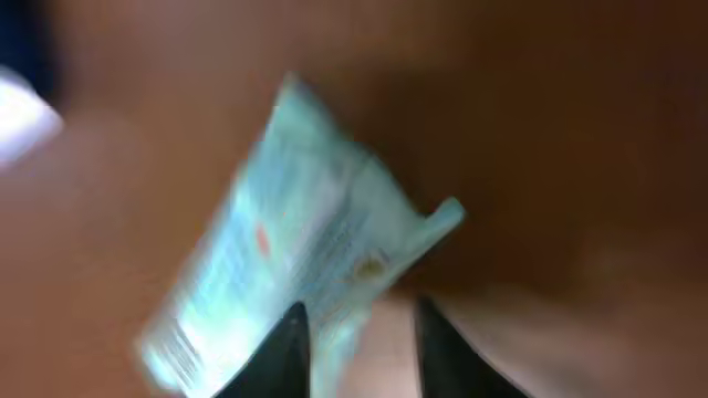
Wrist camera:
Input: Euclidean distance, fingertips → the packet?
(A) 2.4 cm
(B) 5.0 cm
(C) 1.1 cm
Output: (B)
